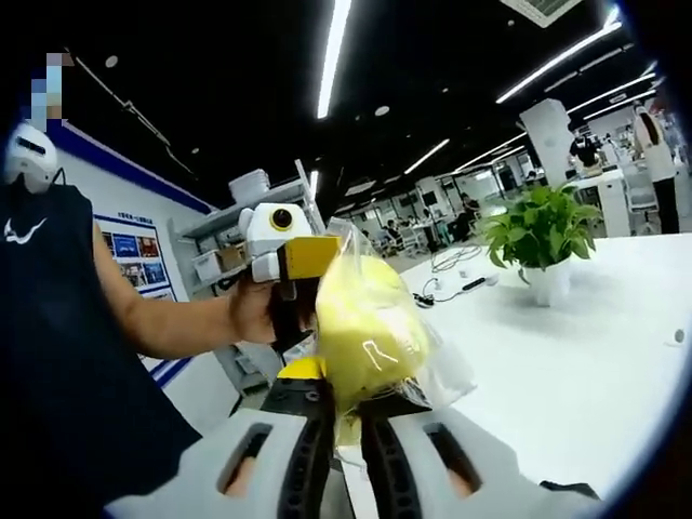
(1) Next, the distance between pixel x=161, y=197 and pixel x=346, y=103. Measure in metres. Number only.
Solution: 2.53
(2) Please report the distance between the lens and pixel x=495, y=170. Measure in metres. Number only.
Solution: 4.55
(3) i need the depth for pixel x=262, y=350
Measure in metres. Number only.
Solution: 1.11
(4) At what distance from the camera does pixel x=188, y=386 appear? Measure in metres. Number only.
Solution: 1.27
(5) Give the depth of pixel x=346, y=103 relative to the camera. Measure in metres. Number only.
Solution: 2.50
